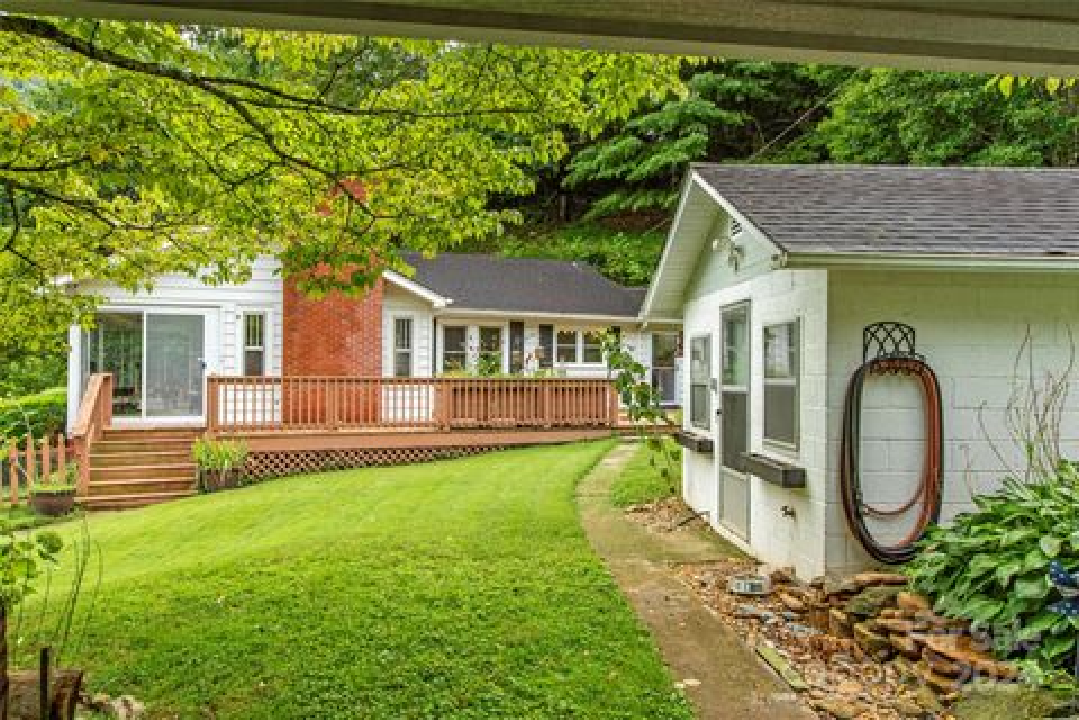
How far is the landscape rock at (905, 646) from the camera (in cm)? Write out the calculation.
Endpoints: (891, 646), (922, 646)
Real size ≈ 18.1 cm
Apparent size = 922 − 891 = 31 px
Focal length ≈ 710 px
Depth = focal length × real size ÷ apparent size = 710 × 18.1 ÷ 31 = 414.5 cm
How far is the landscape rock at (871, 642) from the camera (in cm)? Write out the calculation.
Endpoints: (853, 632), (892, 654)
Real size ≈ 28.5 cm
Apparent size = √((892 − 853)² + (654 − 632)²) = 45 px
Depth = focal length × real size ÷ apparent size = 710 × 28.5 ÷ 45 = 449.7 cm
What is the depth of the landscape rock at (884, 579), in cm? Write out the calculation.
Endpoints: (853, 580), (908, 578)
Real size ≈ 38.5 cm
Apparent size = √((908 − 853)² + (580 − 578)²) = 55 px
Depth = focal length × real size ÷ apparent size = 710 × 38.5 ÷ 55 = 497.0 cm
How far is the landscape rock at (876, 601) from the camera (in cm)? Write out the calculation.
Endpoints: (848, 613), (899, 586)
Real size ≈ 38.8 cm
Apparent size = √((899 − 848)² + (613 − 586)²) = 58 px
Depth = focal length × real size ÷ apparent size = 710 × 38.8 ÷ 58 = 475.0 cm
